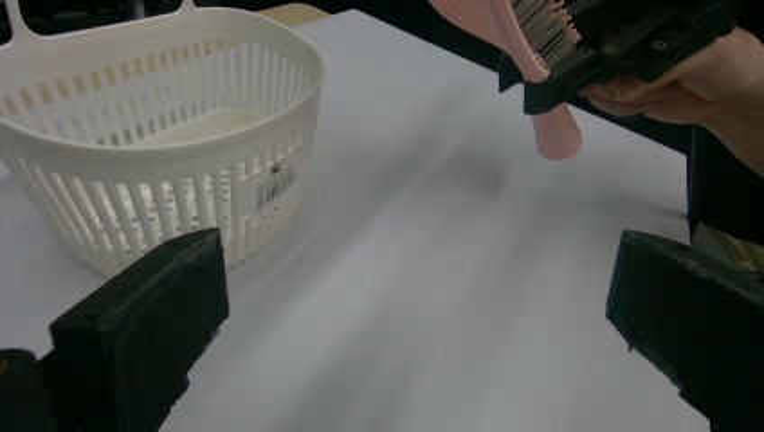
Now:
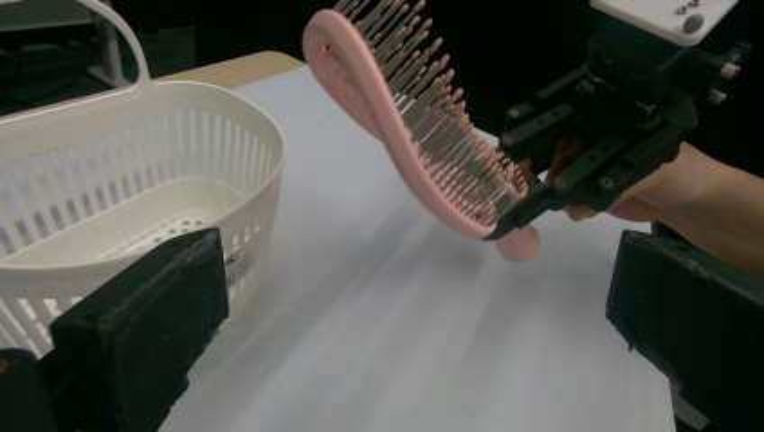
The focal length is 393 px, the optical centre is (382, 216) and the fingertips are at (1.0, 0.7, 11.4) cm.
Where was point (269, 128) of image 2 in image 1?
[307, 52]
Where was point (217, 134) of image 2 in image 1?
[255, 64]
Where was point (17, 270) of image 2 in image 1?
[76, 150]
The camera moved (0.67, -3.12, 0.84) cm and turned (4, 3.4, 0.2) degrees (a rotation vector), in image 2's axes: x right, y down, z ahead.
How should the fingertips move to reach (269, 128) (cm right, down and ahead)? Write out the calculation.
Match in image 1: (307, 52)
Lens distortion: small
Without the rotation = (307, 52) rotated by (-4, -3.4, -0.2) degrees = (284, 82)
Shift in y = 82 - 128 = -46 px
Pixels from centre = 82 - 216 = -134 px
Depth = (focal length · move down - pixels from centre · move ahead) / shift = (393 · (-3.12) - (-134) · 0.84) / (-46) = (-1226.16 - (-112.56)) / (-46) = -1113.6 / (-46) = 24.2 cm
Right of the camera = (x - centre x) · depth / focal length = (269 - 382) · 24.2 / 393 = -7.0 cm
Down from the camera = (y - centre y) · depth / focal length = (128 - 216) · 24.2 / 393 = -5.4 cm
From the fingertips = (right, down, depth) - fingertips = (-7.0, -5.4, 24.2) - (1.0, 0.7, 11.4) = (-8.0, -6.1, 12.8) cm
Would the fingertips close on that exact spot? no
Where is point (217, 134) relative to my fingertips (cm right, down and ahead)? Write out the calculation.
Match in image 1: (255, 64)
Lens distortion: small
Without the rotation = (255, 64) rotated by (-4, -3.4, -0.2) degrees = (232, 92)
Shift in y = 92 - 134 = -42 px
Pixels from centre = 92 - 216 = -124 px
Depth = (focal length · move down - pixels from centre · move ahead) / shift = (393 · (-3.12) - (-124) · 0.84) / (-42) = (-1226.16 - (-104.16)) / (-42) = -1122 / (-42) = 26.7 cm
Right of the camera = (x - centre x) · depth / focal length = (217 - 382) · 26.7 / 393 = -11.2 cm
Down from the camera = (y - centre y) · depth / focal length = (134 - 216) · 26.7 / 393 = -5.6 cm
From the fingertips = (right, down, depth) - fingertips = (-11.2, -5.6, 26.7) - (1.0, 0.7, 11.4) = (-12.2, -6.3, 15.3) cm
Would the fingertips close on that exact spot? no
